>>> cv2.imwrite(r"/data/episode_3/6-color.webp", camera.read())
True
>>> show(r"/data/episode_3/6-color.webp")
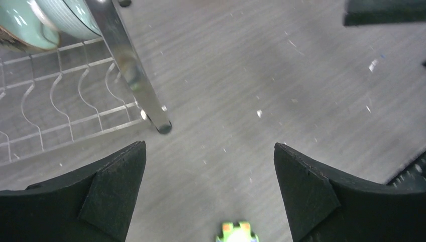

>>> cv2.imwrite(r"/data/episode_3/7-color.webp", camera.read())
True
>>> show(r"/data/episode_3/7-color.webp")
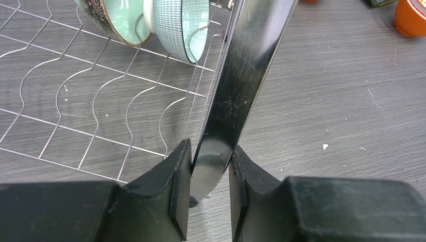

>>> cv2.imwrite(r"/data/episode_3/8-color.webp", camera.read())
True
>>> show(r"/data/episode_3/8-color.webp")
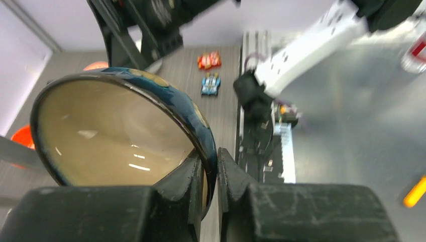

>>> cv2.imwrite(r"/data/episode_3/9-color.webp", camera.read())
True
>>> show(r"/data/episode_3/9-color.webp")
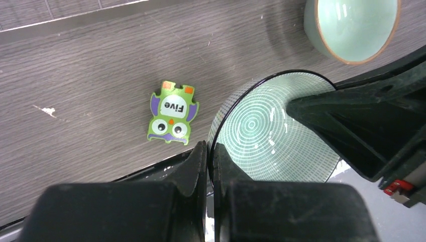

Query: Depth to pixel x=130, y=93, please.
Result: ~24.7 cm
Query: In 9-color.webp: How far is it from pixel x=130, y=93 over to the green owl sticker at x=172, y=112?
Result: ~5.3 cm
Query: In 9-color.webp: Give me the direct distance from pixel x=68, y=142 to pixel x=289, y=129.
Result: ~23.2 cm
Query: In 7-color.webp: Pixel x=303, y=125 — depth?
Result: ~32.4 cm
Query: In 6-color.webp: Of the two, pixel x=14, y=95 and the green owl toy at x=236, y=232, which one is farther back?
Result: Pixel x=14, y=95
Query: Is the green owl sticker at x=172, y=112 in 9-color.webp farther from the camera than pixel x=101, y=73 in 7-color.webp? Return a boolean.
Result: False
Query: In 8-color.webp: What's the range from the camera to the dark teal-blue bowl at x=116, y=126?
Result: ~17.4 cm
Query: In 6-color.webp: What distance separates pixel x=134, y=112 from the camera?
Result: ~34.1 cm
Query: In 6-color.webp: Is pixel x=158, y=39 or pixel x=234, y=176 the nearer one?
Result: Pixel x=234, y=176
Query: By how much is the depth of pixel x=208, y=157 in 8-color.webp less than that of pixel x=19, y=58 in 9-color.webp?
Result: 9.9 cm
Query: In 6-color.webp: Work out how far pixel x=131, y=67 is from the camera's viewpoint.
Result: ~19.2 cm
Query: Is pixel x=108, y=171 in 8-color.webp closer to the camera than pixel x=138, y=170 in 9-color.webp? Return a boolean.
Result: True
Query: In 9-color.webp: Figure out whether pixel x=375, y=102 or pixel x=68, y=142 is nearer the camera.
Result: Pixel x=375, y=102
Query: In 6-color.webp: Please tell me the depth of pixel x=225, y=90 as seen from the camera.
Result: ~35.9 cm
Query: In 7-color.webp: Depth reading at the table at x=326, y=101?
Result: ~35.1 cm
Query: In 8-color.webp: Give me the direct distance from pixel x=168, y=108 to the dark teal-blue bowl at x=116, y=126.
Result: ~8.8 cm
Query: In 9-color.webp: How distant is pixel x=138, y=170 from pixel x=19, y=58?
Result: ~16.6 cm
